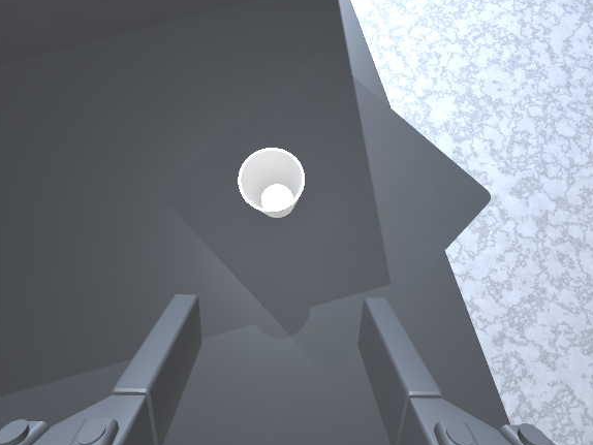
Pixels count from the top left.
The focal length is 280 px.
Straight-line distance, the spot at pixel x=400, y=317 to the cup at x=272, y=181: 25.8 cm.
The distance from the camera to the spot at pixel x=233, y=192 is 41.7 cm.
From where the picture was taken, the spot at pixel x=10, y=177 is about 42.2 cm away.
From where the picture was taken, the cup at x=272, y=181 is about 40.2 cm away.
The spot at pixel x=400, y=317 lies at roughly 38.8 cm from the camera.
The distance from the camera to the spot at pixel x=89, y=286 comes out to 39.5 cm.
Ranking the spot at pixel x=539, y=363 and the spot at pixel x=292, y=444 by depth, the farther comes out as the spot at pixel x=539, y=363.
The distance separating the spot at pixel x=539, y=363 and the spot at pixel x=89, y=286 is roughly 155.0 cm.
